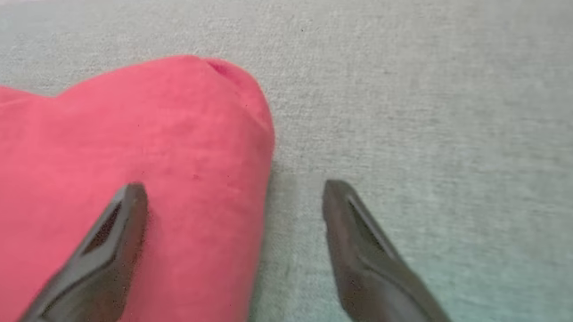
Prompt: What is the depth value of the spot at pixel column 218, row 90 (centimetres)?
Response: 13.0

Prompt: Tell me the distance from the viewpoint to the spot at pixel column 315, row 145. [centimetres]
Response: 16.3

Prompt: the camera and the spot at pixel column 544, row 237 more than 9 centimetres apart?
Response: Yes.

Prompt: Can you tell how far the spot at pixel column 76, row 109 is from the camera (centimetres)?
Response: 12.1

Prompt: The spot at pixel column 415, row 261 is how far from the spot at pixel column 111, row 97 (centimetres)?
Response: 9.9

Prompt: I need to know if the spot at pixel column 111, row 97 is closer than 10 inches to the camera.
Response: Yes.

